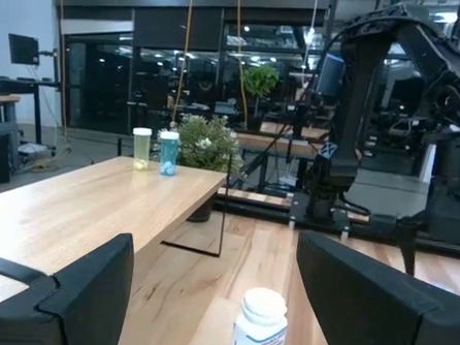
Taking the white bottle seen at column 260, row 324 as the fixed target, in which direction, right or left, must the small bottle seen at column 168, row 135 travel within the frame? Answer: right
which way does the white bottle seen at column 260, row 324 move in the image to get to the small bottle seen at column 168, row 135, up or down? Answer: up
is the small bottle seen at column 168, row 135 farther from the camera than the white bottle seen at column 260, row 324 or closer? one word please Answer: farther
